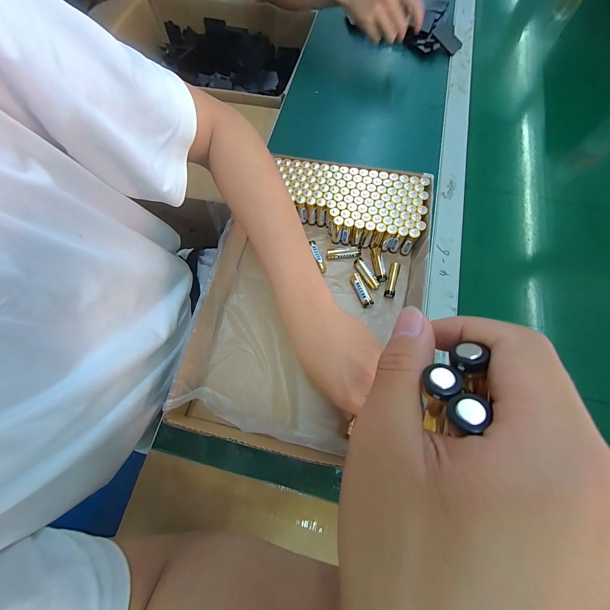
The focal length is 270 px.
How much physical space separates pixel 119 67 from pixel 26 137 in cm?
8.5

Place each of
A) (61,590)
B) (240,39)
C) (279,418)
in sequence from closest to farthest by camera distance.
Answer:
(61,590), (279,418), (240,39)

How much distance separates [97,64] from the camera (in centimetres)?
18.9

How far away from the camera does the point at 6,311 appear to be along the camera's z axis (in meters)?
0.165

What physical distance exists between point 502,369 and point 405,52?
0.725 m

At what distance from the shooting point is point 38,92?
16.1cm

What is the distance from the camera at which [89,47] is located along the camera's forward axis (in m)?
0.184

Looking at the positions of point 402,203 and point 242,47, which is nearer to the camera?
point 402,203

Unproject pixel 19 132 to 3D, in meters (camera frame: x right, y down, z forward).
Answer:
(-0.179, -0.108, 0.166)

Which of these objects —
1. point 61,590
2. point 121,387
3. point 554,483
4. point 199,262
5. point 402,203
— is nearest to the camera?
point 554,483

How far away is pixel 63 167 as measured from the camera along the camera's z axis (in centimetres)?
19.7

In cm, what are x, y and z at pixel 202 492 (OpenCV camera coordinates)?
(-11.7, 21.3, 30.3)

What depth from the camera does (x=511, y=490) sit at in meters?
0.068

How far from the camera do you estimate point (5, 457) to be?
17.2 cm

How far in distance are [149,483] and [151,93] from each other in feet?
1.268

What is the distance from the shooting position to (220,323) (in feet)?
1.160

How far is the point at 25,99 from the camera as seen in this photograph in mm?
163

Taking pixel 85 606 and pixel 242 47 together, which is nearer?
pixel 85 606

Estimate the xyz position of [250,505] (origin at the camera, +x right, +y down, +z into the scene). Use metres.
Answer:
(-0.061, 0.225, 0.299)

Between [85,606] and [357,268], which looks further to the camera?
[357,268]

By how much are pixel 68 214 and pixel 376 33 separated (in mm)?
605

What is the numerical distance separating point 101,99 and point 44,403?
22.4cm

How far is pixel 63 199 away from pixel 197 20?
0.911 m
